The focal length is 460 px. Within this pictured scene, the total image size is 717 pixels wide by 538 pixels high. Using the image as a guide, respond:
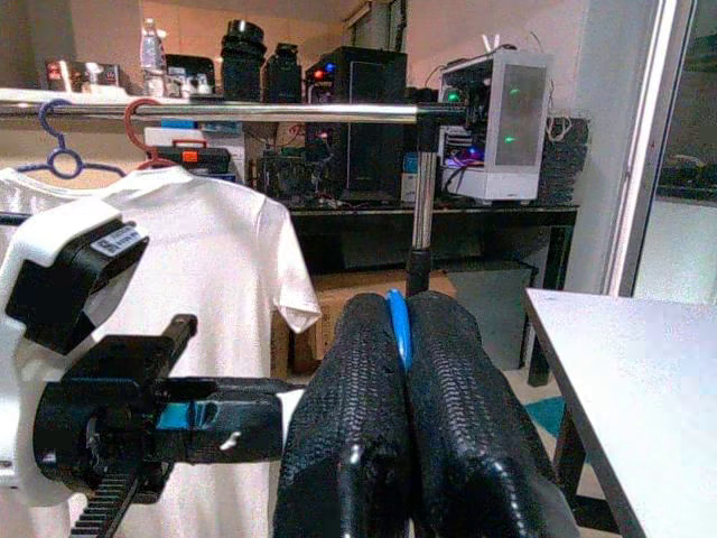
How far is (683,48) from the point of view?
138.8 cm

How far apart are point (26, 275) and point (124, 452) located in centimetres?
7.4

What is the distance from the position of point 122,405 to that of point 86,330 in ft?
0.103

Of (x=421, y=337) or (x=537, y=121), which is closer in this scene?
(x=421, y=337)

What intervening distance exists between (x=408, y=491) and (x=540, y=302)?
0.486 meters

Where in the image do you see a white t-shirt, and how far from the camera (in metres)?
(202, 258), 0.690 metres

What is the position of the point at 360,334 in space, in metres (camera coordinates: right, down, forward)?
(0.001, 0.012, 0.076)

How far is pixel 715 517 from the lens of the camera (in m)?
0.204

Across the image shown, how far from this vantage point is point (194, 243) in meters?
0.680

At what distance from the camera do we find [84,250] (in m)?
0.150

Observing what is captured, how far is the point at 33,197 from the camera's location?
0.633 metres

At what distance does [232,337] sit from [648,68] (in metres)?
1.560

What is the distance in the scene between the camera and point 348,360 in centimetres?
6.9

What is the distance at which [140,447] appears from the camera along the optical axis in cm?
17.1

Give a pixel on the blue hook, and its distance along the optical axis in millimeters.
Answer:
[398,326], 82 millimeters

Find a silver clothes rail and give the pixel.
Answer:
(225, 111)

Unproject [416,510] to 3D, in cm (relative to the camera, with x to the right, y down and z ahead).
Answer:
(0.8, 3.4, 6.1)

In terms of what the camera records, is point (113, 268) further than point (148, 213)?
No

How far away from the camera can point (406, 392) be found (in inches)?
2.81

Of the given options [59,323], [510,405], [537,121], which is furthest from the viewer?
[537,121]
